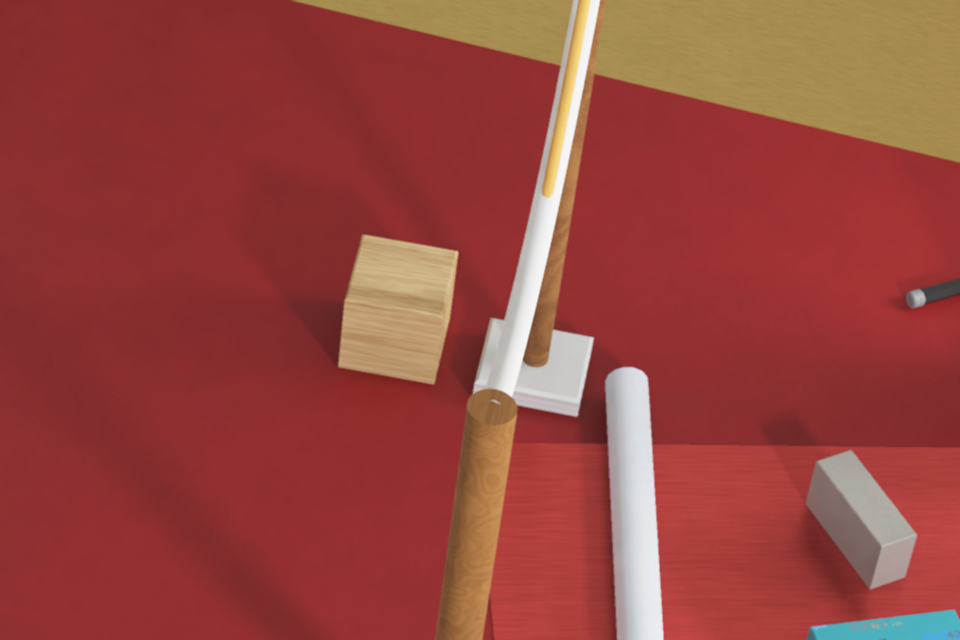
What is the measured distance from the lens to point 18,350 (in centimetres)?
188.9

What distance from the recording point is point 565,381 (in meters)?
1.892

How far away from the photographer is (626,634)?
1.752 metres

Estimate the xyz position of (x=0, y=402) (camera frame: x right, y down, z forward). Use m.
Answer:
(-0.272, 0.047, 1.859)

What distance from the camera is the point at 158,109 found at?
2049 millimetres

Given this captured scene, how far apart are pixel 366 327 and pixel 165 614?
0.720ft

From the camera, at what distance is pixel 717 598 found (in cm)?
180.6

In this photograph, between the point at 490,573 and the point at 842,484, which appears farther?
the point at 842,484

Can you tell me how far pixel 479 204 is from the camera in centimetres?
201.6

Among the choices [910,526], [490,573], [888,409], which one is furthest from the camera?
[888,409]

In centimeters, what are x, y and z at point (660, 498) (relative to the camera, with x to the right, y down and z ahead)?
(10.2, 10.1, 185.5)

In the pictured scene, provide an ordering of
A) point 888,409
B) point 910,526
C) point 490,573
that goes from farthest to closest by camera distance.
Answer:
point 888,409 > point 910,526 > point 490,573

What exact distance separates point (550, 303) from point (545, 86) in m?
0.277

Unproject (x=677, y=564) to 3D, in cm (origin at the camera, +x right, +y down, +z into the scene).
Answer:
(11.0, 13.6, 182.1)

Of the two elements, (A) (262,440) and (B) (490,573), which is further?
(A) (262,440)

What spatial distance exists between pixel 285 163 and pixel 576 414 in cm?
26.9

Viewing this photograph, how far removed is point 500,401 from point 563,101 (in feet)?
0.681

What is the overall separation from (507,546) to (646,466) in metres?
0.092

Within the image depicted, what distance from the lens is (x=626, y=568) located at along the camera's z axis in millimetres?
1784

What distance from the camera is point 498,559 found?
1.810 m

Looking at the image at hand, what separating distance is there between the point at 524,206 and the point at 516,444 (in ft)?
0.664

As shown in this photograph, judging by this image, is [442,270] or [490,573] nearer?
[490,573]

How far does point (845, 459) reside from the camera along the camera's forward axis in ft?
6.035
